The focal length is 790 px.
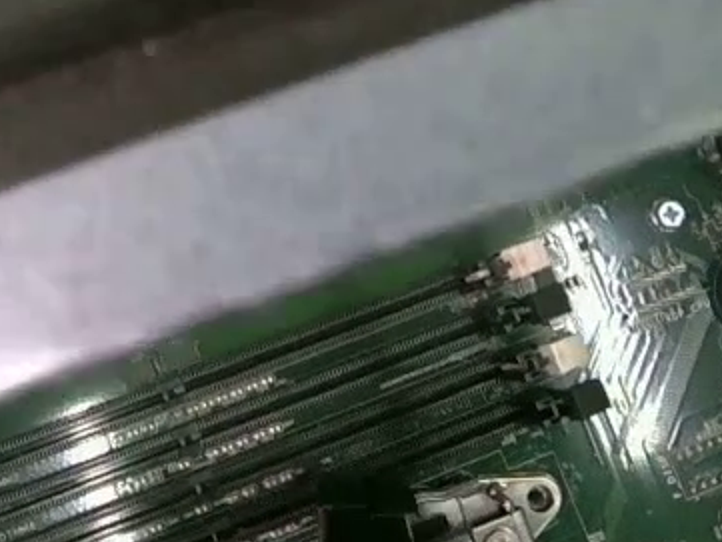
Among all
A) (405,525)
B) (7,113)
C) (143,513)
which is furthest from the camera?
(143,513)

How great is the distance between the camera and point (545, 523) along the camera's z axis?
17.9 cm

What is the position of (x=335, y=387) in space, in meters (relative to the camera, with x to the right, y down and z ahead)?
(-0.006, 0.025, 0.176)

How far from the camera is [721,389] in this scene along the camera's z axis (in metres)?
0.185

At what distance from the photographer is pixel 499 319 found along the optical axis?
0.174 metres

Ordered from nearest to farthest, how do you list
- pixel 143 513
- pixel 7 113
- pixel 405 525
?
pixel 7 113 → pixel 405 525 → pixel 143 513

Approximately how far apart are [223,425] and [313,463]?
0.069ft

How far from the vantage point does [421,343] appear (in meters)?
0.177

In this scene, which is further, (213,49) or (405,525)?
(405,525)

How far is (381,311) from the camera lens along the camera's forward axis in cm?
17.7

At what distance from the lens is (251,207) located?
28 mm

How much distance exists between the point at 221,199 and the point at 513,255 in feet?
0.469

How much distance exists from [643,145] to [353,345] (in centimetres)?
14.8

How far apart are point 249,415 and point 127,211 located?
0.151 m

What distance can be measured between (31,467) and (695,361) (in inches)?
5.87

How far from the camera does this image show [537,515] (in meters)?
0.179

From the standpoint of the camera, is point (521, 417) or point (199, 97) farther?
point (521, 417)

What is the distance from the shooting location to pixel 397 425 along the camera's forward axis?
17.6 centimetres

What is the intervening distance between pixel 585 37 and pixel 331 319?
0.149 meters

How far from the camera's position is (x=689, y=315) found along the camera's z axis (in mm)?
186

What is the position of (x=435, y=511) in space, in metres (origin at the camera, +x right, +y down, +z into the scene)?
(0.016, 0.051, 0.174)

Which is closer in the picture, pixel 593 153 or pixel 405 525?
pixel 593 153

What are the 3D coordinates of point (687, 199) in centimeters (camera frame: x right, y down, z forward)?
(7.6, -1.7, 18.8)
